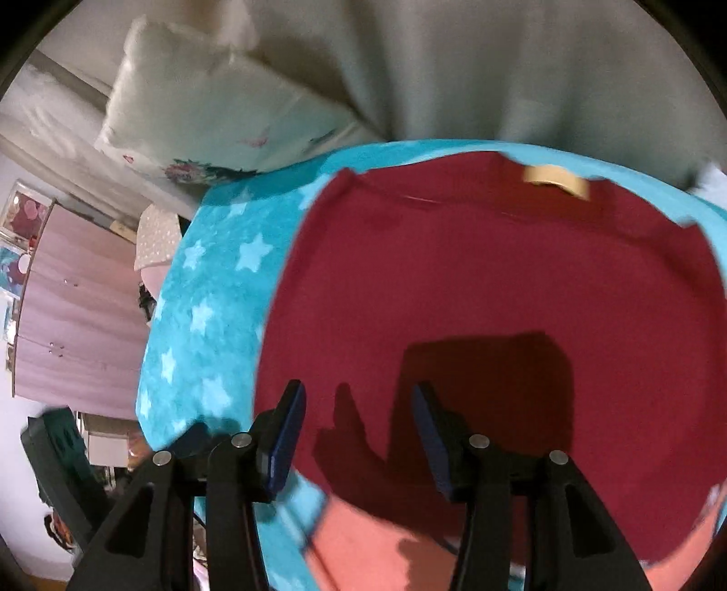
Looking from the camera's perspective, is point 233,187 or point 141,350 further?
point 141,350

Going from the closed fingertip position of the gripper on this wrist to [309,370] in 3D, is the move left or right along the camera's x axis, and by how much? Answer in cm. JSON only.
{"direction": "left", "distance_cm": 3.7}

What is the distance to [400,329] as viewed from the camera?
0.182 m

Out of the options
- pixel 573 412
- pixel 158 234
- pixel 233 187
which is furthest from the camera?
pixel 158 234

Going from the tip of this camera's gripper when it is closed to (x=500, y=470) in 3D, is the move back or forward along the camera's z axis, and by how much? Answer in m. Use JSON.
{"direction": "back", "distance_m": 0.070}

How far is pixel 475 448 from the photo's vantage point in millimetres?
70

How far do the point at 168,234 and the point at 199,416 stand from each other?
89.6 centimetres

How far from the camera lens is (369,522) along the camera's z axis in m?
0.164

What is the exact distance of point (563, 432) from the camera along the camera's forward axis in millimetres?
121

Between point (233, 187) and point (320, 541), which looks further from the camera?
point (233, 187)

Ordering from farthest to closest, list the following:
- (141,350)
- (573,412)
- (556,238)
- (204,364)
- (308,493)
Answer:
(141,350) → (204,364) → (308,493) → (556,238) → (573,412)

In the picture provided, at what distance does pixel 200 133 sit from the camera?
0.590 ft

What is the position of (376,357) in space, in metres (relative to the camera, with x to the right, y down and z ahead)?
(0.012, 0.029, 0.182)

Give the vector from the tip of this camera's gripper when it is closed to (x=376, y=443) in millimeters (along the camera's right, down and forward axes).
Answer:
(10, 46, 36)

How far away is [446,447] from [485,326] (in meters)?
0.108

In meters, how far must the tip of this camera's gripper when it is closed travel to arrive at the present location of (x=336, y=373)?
0.063

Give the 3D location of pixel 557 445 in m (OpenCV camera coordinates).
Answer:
(0.117, 0.078, 0.120)

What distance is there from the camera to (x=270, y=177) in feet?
1.100

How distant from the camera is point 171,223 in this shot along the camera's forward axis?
33.24 inches

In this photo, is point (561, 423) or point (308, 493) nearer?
point (561, 423)

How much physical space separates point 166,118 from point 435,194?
9.28 inches

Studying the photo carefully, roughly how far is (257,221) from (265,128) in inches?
5.26

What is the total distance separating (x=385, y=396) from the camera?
0.564 feet

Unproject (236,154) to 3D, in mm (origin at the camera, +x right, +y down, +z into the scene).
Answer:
(-125, -162, 232)

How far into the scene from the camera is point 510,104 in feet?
0.579

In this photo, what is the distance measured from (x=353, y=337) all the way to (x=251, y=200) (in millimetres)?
268

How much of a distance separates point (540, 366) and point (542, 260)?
0.069 meters
